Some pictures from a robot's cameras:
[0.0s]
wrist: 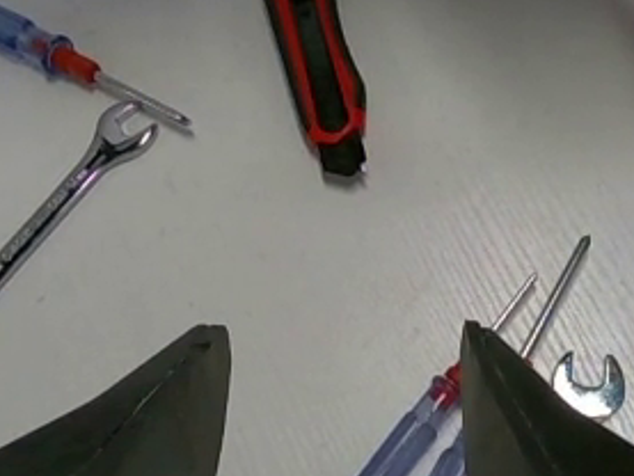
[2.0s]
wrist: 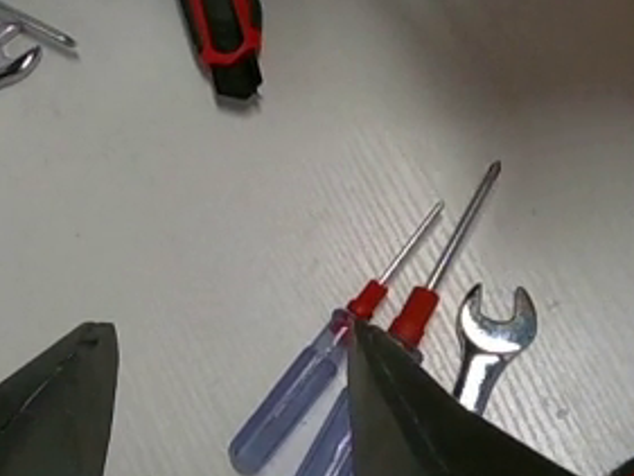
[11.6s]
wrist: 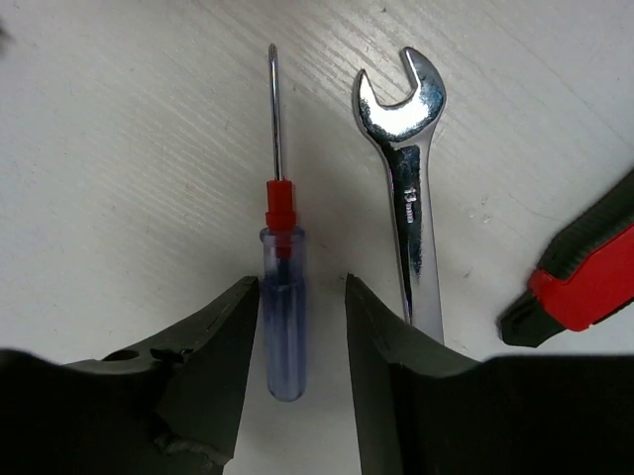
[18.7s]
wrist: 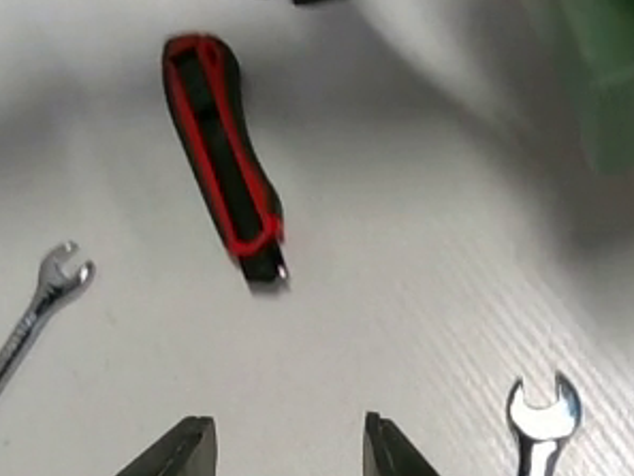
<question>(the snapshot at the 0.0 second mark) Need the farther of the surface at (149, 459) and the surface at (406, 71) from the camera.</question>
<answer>The surface at (406, 71) is farther.</answer>
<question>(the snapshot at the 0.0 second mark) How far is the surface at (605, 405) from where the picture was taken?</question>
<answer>Somewhere near 349 mm.</answer>
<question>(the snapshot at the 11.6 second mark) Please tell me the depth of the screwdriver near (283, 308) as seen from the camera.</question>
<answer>Close to 146 mm.</answer>
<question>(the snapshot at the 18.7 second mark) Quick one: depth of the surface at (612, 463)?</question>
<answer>I'd say 315 mm.</answer>
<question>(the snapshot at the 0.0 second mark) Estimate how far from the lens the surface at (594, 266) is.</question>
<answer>It's 373 mm away.</answer>
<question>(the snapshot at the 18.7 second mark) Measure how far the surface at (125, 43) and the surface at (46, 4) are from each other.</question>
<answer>About 71 mm apart.</answer>
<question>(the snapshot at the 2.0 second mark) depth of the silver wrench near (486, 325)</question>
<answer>It's 341 mm away.</answer>
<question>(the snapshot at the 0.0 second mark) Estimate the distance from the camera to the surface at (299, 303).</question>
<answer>Looks like 393 mm.</answer>
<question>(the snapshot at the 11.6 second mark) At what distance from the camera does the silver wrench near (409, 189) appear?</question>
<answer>It's 137 mm away.</answer>
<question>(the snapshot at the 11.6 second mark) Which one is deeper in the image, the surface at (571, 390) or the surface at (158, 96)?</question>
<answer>The surface at (158, 96) is deeper.</answer>
